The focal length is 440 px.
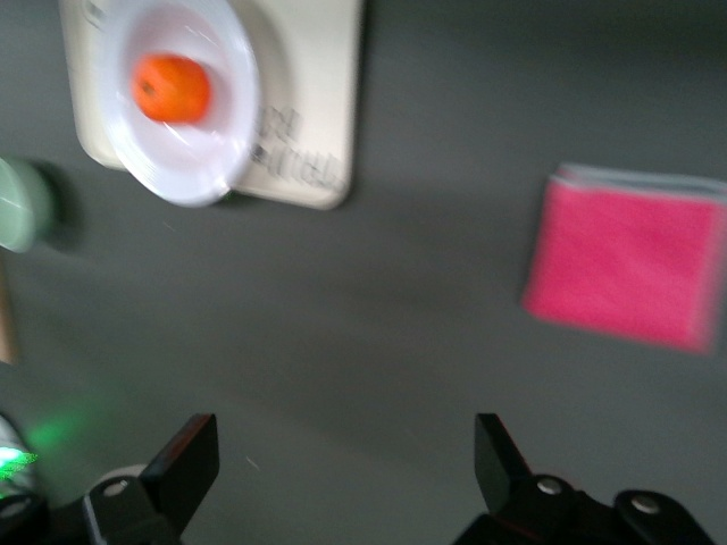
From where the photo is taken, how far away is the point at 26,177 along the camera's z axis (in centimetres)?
57.8

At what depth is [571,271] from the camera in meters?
0.340

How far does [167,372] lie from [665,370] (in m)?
0.594

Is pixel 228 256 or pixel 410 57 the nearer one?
pixel 410 57

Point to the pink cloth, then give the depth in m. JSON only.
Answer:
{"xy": [627, 269], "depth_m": 0.323}

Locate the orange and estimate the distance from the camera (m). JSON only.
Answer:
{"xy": [172, 90], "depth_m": 0.418}

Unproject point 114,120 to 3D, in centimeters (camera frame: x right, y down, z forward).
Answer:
(-28.9, -17.6, 49.9)

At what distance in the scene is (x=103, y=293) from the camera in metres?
0.640

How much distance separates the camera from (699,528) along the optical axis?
0.091 m

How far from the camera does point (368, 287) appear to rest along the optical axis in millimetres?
444

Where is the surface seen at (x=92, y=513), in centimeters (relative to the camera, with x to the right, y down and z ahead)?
(-6.3, 5.5, 10.0)

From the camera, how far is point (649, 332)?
0.330m

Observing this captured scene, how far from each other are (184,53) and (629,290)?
47.3cm

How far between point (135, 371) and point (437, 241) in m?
0.519

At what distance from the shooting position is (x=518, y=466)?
116mm

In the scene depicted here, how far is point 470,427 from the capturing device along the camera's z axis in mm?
437

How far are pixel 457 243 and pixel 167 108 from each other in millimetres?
308

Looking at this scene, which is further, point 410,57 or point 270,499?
point 270,499

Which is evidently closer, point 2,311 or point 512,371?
point 512,371

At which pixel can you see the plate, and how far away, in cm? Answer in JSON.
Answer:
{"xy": [199, 158], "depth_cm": 48.0}
